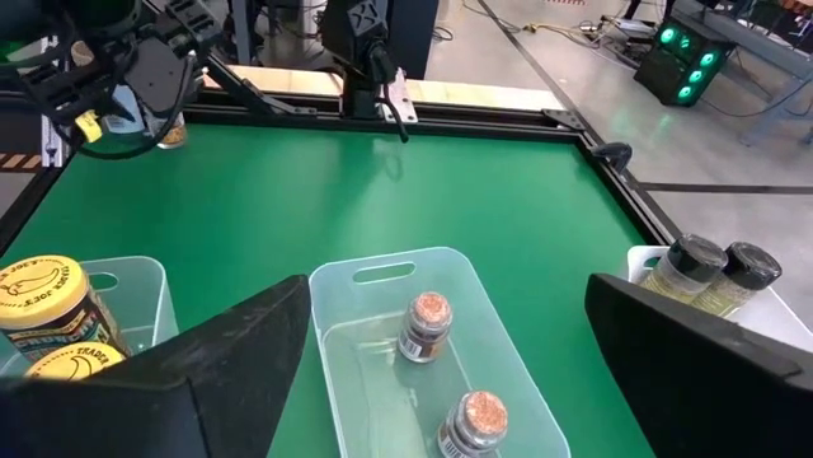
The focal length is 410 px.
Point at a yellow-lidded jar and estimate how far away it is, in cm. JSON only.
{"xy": [55, 313], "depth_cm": 24.6}
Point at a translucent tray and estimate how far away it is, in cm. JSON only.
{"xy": [394, 395], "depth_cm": 35.2}
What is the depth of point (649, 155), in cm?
252.1
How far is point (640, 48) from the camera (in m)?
3.840
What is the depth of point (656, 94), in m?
3.270
